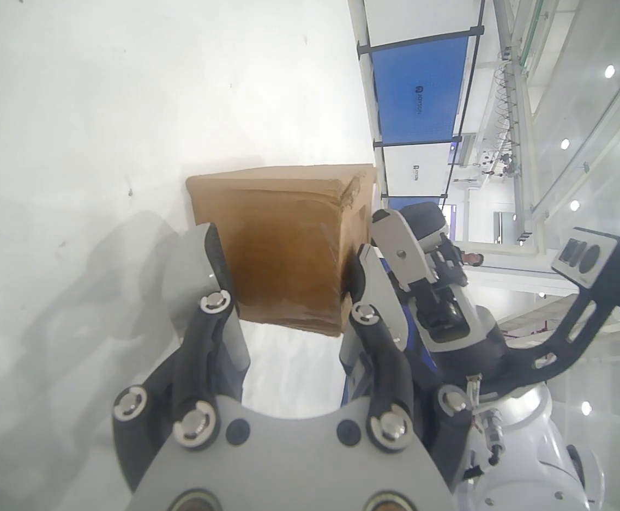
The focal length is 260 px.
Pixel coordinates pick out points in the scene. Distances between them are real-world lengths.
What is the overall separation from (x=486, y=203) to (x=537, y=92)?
2336mm

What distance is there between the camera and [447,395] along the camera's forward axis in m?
0.074

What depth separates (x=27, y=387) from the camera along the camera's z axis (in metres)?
0.074

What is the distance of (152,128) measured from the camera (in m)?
0.107

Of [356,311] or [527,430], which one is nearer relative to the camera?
[356,311]

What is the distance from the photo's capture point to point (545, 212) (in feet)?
17.128

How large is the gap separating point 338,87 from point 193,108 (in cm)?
28.2

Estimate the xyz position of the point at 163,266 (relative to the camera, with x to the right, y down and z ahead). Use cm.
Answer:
(-7.0, 0.5, 12.0)

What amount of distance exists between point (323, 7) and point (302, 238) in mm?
311

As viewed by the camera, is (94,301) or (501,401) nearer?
(94,301)

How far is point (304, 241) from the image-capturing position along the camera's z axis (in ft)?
0.362

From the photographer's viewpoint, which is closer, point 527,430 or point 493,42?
point 527,430

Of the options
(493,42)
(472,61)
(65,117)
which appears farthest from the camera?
(493,42)

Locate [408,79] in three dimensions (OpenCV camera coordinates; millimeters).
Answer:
(1142, -2046, 2981)

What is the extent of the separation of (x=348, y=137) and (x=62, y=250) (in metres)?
0.409

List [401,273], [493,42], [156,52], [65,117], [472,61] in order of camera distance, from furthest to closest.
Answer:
1. [493,42]
2. [472,61]
3. [401,273]
4. [156,52]
5. [65,117]

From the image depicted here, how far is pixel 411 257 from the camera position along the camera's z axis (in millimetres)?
162

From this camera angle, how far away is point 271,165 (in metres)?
0.203

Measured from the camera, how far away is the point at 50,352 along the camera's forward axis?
80 mm

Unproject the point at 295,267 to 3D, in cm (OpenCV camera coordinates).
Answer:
(-0.6, 0.5, 11.6)

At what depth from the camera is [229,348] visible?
0.092m

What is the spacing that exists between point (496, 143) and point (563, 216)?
6.502ft

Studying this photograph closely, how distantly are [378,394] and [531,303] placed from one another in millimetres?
7796
